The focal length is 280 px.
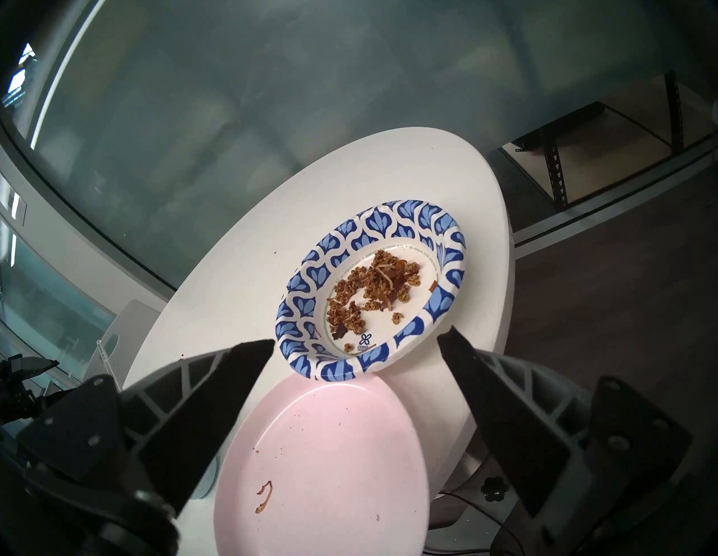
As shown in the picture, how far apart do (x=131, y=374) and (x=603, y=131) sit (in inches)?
78.34

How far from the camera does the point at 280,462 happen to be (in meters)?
0.203

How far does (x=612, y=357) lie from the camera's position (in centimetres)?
63.9

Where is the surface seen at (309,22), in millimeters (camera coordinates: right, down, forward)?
(-121, -637, 579)

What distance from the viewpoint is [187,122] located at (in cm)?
76.6

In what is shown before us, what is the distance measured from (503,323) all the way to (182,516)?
0.356m

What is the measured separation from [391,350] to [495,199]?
0.596 feet

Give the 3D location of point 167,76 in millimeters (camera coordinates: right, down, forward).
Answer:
(-568, -595, 661)

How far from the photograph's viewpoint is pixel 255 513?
0.183m

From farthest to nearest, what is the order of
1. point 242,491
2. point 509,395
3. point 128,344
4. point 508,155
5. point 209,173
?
point 508,155 → point 128,344 → point 209,173 → point 242,491 → point 509,395

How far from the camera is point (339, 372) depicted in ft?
0.571

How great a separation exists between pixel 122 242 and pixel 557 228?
6.018 ft

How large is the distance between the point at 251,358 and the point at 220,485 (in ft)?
0.614

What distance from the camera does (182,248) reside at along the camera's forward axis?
1.121 meters

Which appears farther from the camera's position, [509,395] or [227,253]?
[227,253]

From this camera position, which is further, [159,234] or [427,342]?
[159,234]

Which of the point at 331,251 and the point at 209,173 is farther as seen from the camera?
the point at 209,173

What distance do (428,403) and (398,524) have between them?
7.2 centimetres

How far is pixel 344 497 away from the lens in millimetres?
159

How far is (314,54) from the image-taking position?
0.638 metres

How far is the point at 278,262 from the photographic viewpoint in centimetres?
45.5

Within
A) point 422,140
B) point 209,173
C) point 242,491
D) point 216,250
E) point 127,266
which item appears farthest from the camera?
point 127,266

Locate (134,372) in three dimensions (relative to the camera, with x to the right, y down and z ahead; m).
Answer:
(-0.539, 0.230, 0.578)
